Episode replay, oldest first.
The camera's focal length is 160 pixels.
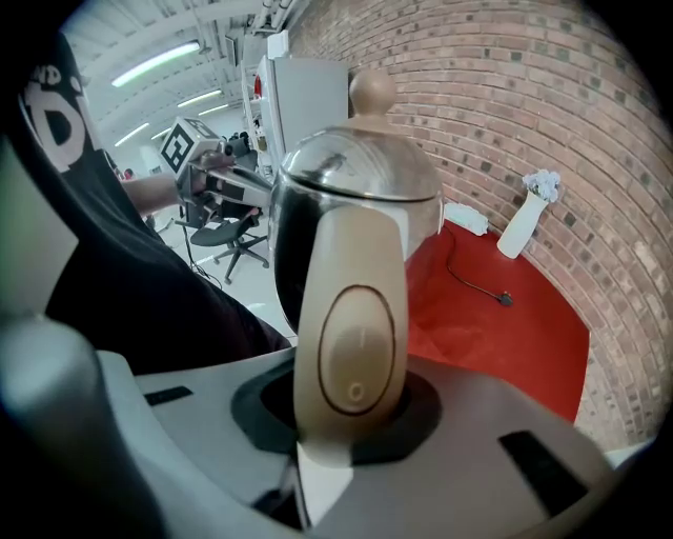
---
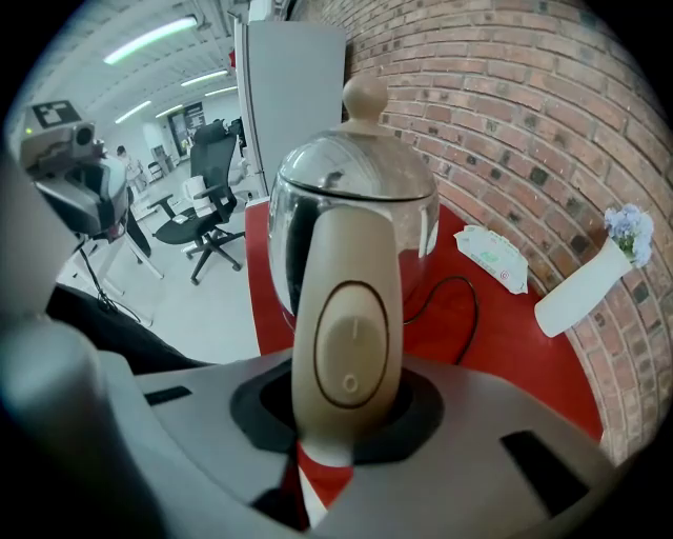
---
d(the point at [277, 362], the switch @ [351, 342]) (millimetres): 46
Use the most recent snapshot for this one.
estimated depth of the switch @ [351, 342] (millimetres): 52
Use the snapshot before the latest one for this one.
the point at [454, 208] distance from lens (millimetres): 539
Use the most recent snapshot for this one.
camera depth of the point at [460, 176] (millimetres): 392
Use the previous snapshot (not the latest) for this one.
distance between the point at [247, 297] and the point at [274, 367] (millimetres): 1358
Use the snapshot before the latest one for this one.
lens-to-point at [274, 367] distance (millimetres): 66
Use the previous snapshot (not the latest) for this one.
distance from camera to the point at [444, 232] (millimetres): 508
